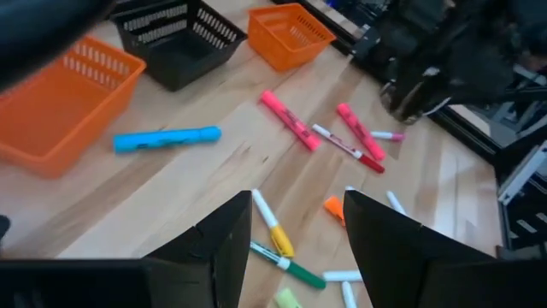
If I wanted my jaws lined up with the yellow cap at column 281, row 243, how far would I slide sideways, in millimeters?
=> 4 millimetres to the left
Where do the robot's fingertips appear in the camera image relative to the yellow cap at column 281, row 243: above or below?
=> above
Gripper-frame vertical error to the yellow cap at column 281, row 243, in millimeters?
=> 138 millimetres down
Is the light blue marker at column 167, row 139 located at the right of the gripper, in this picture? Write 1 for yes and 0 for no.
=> 0
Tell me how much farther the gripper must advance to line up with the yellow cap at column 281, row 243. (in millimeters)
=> approximately 157 millimetres
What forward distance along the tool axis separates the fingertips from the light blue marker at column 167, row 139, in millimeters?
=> approximately 204 millimetres
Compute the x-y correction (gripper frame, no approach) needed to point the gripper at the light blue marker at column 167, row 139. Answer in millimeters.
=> 133 millimetres to the left, then 33 millimetres down
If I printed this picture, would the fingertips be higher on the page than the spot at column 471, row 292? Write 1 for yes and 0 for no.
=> 1
